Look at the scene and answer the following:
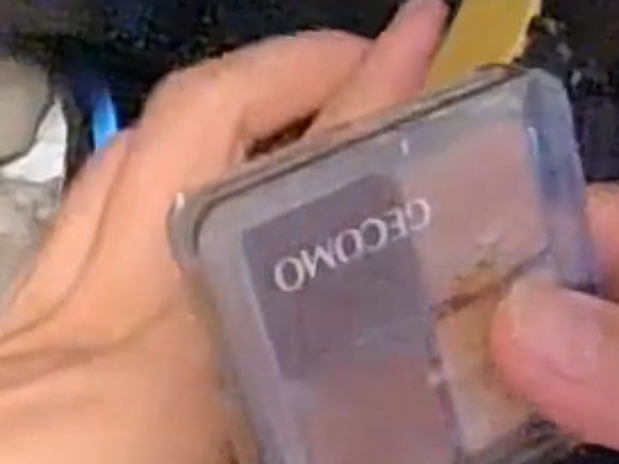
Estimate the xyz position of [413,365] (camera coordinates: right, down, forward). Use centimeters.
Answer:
(1.5, 1.9, 18.8)

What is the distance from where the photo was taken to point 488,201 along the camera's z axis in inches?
7.44

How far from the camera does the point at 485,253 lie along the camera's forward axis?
0.190 m

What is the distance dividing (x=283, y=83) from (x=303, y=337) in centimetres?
6.0

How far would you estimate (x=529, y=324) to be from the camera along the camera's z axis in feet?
0.606

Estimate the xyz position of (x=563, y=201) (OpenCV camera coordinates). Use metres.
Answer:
(0.039, -0.005, 0.196)

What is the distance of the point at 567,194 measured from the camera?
0.196 metres

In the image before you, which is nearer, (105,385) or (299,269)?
(299,269)

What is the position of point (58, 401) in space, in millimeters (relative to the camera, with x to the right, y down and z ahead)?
(-36, 24, 190)

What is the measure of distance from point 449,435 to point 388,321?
2.2 centimetres

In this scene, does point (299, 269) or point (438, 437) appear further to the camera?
point (438, 437)

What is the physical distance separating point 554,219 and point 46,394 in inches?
3.11

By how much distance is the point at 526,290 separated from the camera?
0.605 feet

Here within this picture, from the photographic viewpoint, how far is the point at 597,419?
18.7 centimetres

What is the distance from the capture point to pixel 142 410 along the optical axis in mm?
192

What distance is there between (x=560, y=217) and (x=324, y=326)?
1.66 inches

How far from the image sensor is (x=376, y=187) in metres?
0.177

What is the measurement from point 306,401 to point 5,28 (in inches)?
10.04

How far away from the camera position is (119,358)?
0.645ft
